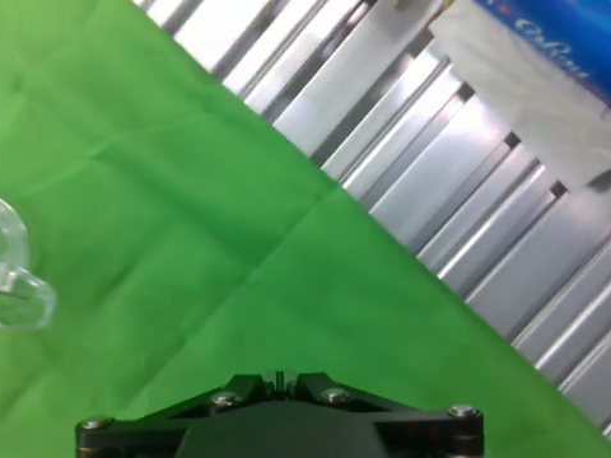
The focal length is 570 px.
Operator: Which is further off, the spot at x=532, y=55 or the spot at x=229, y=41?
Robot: The spot at x=229, y=41
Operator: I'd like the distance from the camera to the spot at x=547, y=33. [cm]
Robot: Approximately 27 centimeters
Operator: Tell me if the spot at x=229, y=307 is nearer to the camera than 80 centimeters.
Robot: Yes
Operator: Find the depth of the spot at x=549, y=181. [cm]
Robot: Approximately 35 centimeters
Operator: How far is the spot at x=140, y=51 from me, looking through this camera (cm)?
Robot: Approximately 34 centimeters
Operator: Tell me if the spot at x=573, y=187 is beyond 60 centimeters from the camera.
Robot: No
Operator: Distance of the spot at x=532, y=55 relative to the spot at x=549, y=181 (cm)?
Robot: Approximately 8 centimeters
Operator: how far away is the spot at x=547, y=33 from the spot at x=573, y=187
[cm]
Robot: Approximately 11 centimeters
